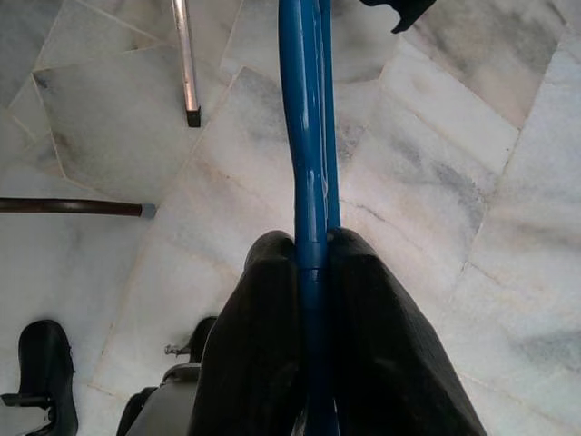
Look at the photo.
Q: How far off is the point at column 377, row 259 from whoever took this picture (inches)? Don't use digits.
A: three inches
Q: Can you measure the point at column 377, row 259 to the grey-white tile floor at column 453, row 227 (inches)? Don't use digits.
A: twenty-eight inches
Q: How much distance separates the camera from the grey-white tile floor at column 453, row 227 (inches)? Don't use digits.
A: twenty-eight inches
